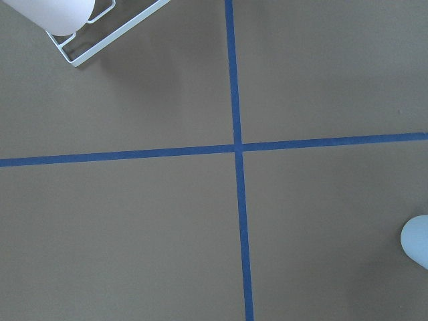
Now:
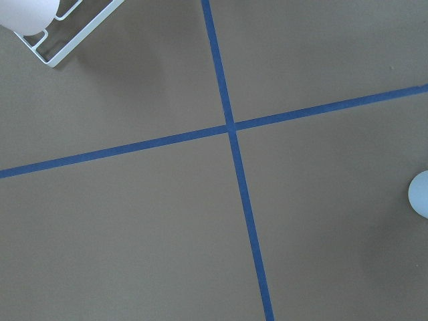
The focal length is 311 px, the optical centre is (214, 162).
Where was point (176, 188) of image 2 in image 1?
[177, 199]
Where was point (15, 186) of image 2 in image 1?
[22, 175]
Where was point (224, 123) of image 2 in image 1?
[232, 142]
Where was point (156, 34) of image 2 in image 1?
[179, 49]
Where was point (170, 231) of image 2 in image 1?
[165, 240]
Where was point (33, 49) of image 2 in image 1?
[60, 47]
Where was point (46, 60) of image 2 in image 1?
[70, 59]
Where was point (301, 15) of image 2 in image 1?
[320, 50]
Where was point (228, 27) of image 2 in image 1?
[248, 52]
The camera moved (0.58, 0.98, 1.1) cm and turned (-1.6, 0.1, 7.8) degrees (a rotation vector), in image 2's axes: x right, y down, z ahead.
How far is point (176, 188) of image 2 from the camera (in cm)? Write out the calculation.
In image 1: (177, 199)
Lens distortion: small
Corrected for the turn = (177, 199) rotated by (1.6, -0.1, -7.8) degrees = (181, 195)
Parallax in y = 195 - 188 = 7 px, too small to triangulate
Depth by eye: about 38.4 cm
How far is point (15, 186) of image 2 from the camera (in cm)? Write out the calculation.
In image 1: (22, 175)
Lens distortion: small
Corrected for the turn = (22, 175) rotated by (1.6, -0.1, -7.8) degrees = (25, 192)
Parallax in x = 25 - 15 = 10 px
Pixels from centre = 25 - 214 = -189 px
Depth = (focal length * move right - pixels from centre * move ahead) / parallax = (311 * 0.58 - (-189) * 1.1) / 10 = (180.38 - (-207.9)) / 10 = 388.28 / 10 = 38.8 cm
